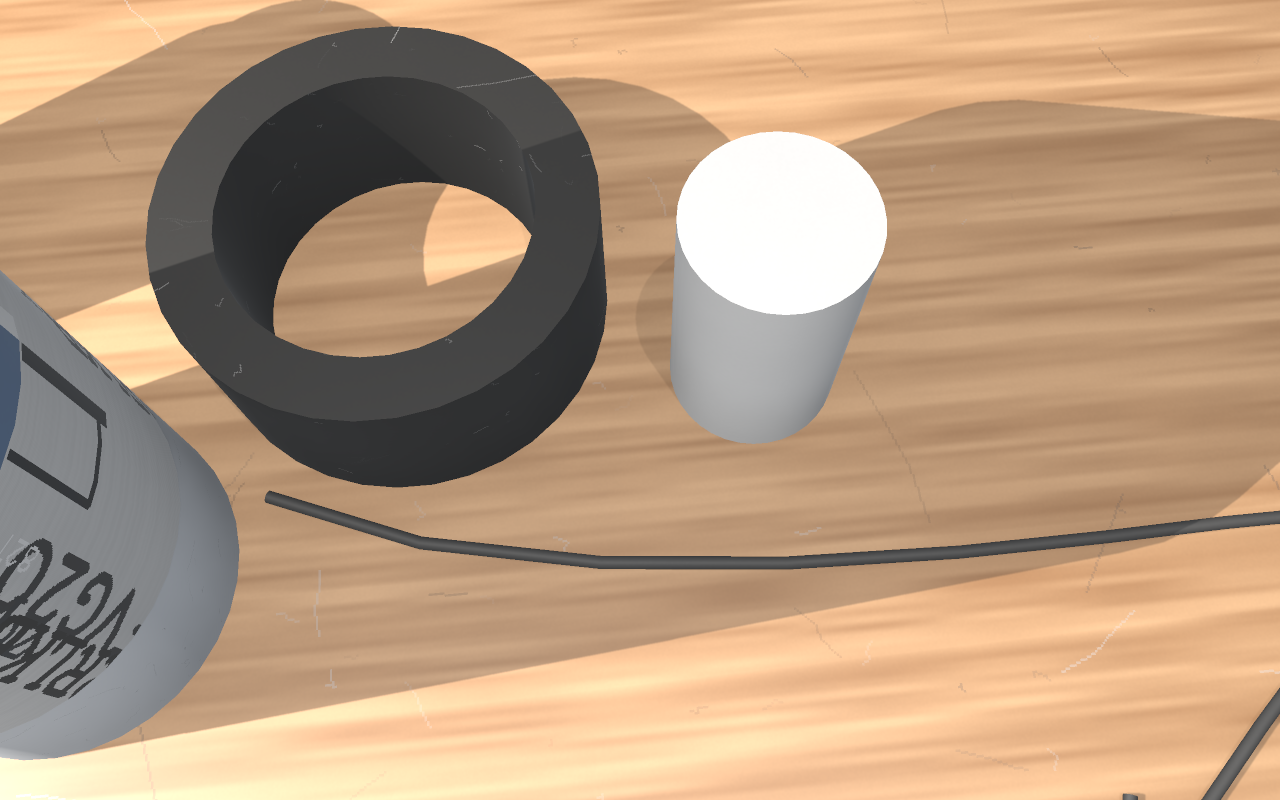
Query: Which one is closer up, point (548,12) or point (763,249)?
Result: Looks like point (763,249).
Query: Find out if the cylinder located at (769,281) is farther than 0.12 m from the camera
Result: yes
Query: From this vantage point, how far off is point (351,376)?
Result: Roughly 0.258 m.
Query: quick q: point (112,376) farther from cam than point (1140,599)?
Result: no
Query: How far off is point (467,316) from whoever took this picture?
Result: Maybe 0.317 m.
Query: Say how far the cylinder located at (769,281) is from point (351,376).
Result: About 0.095 m apart.
